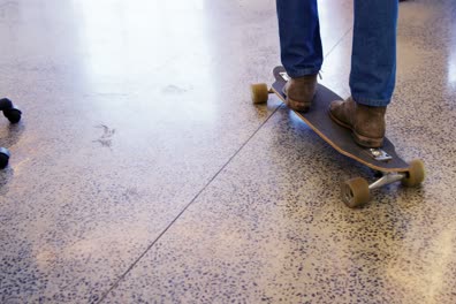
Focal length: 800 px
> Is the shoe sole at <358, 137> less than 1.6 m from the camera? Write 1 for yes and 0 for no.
0
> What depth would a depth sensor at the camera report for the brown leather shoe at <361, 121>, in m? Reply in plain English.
I'd say 3.04 m.
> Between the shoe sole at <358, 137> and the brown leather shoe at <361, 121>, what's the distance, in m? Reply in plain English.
Straight line: 0.06 m.
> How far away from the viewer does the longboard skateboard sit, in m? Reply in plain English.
The longboard skateboard sits about 3.08 m away.
